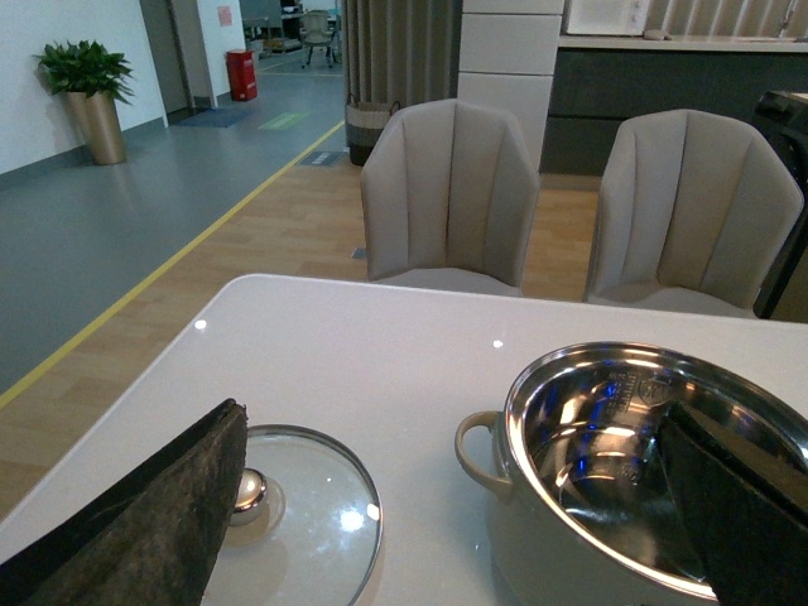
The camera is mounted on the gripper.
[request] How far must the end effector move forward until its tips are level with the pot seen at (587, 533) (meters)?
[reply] 0.117 m ahead.
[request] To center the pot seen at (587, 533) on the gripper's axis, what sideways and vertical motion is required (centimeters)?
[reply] Aligning the claw with the pot seen at (587, 533) in the gripper's own frame takes 10.3 cm right and 19.9 cm down.
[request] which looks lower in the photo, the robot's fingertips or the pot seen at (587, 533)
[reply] The pot seen at (587, 533) is lower in the photo.
